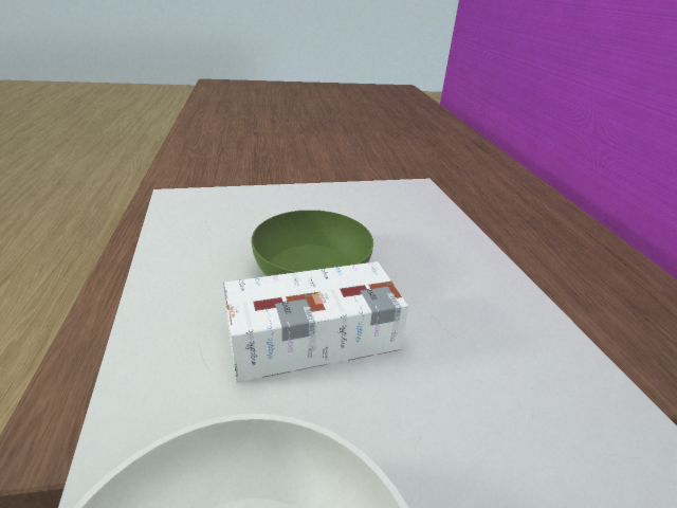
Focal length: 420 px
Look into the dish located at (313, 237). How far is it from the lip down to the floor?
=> 3.7 centimeters
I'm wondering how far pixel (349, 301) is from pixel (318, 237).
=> 16.6 centimeters
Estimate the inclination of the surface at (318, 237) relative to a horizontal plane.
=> 56°
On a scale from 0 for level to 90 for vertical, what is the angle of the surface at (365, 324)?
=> 90°
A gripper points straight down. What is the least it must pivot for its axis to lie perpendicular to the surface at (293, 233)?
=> 62°
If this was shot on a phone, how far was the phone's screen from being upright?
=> 33°
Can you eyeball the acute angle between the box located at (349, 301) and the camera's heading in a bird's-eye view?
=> 70°
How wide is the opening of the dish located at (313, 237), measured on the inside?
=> 12.0 centimeters
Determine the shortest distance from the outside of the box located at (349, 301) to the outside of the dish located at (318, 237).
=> 0.5 centimeters
